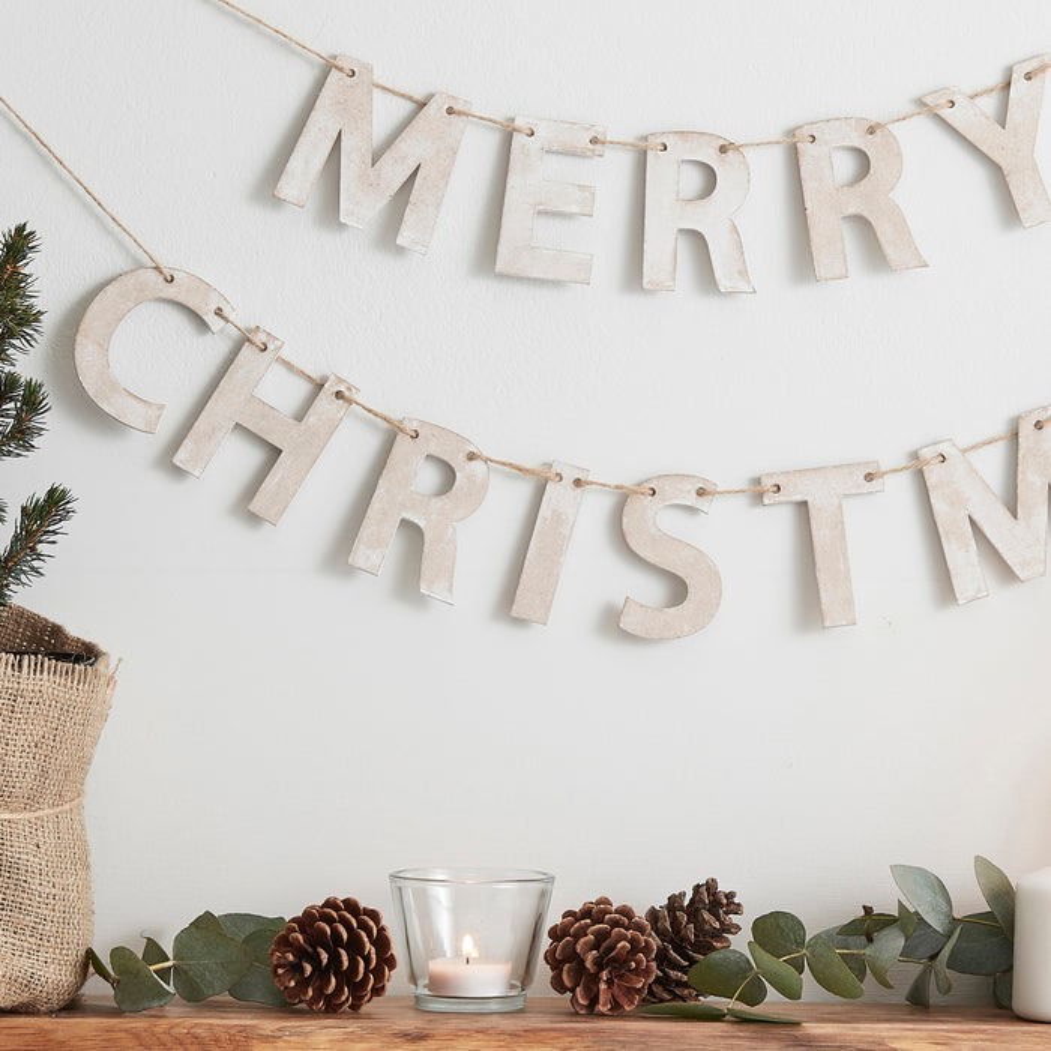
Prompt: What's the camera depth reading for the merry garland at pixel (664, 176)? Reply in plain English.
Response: Close to 96.4 cm.

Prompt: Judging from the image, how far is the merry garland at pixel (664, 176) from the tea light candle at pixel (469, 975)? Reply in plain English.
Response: Estimated: 41.3 cm.

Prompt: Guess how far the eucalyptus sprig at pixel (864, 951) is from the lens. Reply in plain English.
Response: Maybe 90.6 cm.

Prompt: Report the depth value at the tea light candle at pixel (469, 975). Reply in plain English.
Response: About 85.7 cm.

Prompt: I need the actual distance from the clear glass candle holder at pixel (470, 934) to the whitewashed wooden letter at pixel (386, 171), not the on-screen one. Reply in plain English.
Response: About 38.1 cm, straight-line.

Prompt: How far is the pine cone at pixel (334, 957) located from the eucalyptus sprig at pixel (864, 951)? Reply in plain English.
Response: Best guess: 25.8 cm.

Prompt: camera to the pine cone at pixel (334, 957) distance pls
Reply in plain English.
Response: 85.0 cm or so.

